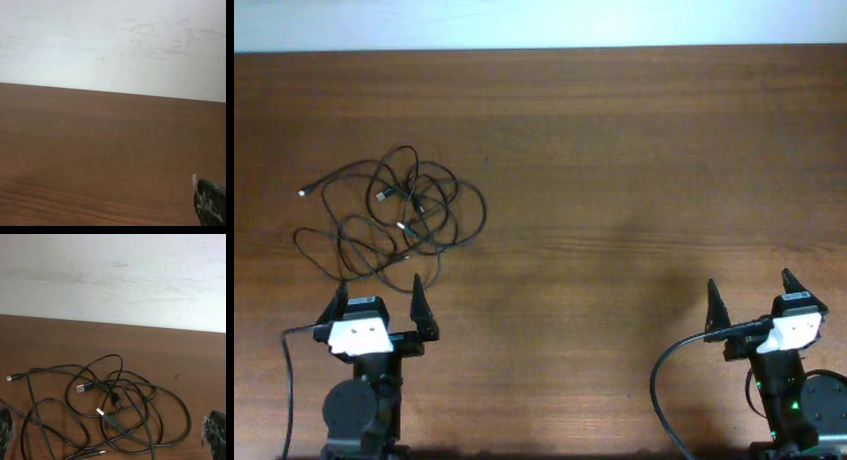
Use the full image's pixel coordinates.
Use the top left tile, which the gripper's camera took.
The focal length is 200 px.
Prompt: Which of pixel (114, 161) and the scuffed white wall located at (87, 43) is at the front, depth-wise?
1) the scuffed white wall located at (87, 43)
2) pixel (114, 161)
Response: 2

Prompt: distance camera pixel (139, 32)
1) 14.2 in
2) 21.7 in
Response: 2

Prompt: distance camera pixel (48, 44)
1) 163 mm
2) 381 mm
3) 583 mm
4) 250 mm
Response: 3

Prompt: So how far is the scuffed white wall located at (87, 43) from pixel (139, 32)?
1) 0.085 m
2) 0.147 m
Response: 2

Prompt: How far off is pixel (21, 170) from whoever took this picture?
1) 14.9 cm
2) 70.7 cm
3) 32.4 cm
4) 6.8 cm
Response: 3

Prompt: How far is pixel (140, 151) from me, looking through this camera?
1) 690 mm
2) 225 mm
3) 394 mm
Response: 3

